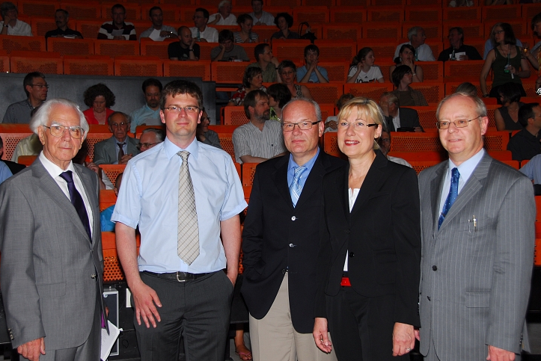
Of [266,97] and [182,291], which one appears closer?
[182,291]

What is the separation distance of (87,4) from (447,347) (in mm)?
8007

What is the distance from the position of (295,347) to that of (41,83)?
4.26m

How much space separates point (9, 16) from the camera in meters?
7.29

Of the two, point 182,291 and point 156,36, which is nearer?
point 182,291

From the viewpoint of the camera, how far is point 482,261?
6.37ft

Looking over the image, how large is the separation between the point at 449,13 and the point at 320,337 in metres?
8.41

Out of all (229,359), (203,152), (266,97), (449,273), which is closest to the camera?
(449,273)

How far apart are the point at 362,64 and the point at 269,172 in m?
4.90

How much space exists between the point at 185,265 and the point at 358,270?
698 mm

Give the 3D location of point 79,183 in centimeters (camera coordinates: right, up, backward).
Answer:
(-78, -1, -223)

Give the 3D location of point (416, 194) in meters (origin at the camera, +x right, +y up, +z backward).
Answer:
(0.56, -0.05, -2.07)

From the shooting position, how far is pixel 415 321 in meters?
1.98

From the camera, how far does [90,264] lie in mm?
2115

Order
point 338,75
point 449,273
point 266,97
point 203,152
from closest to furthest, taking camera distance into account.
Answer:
1. point 449,273
2. point 203,152
3. point 266,97
4. point 338,75

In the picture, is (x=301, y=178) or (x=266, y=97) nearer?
(x=301, y=178)

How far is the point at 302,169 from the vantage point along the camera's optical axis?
7.94 feet

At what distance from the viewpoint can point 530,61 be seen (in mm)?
7095

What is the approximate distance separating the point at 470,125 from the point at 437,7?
817 cm

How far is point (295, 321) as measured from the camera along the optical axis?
2.25m

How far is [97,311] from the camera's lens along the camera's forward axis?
7.20 feet

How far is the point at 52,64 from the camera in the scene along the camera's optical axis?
6.44 m

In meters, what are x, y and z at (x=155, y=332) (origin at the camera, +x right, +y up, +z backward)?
(-0.47, -0.61, -2.19)
